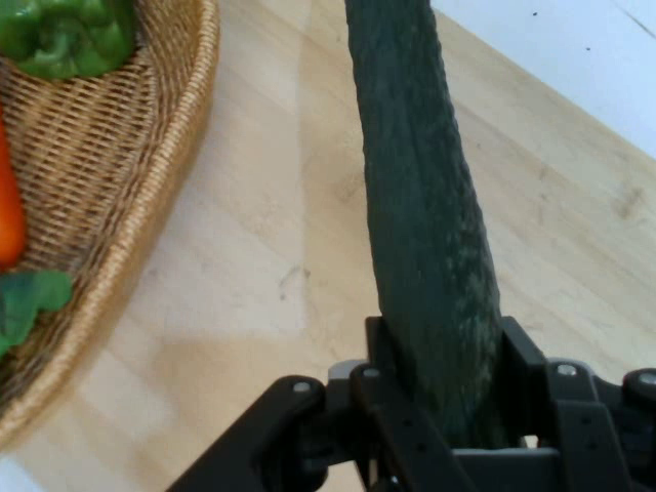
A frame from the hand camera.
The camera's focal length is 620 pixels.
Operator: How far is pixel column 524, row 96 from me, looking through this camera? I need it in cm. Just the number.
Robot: 37
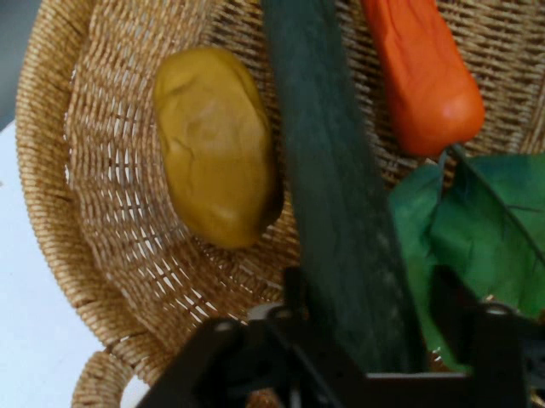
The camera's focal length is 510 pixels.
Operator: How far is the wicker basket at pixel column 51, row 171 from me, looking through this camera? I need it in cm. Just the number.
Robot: 24
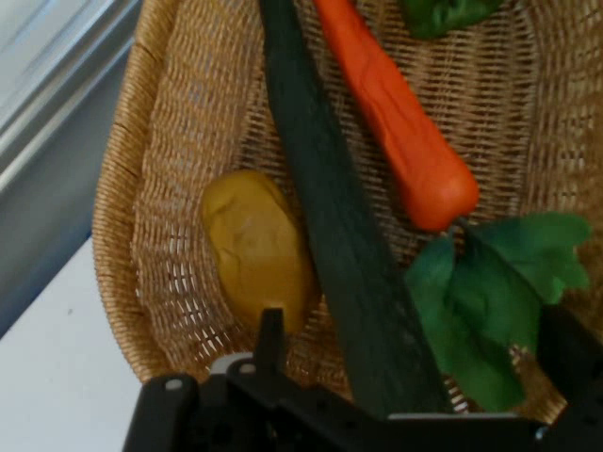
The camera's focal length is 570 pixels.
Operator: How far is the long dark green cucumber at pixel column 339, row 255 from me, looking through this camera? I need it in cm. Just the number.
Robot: 25
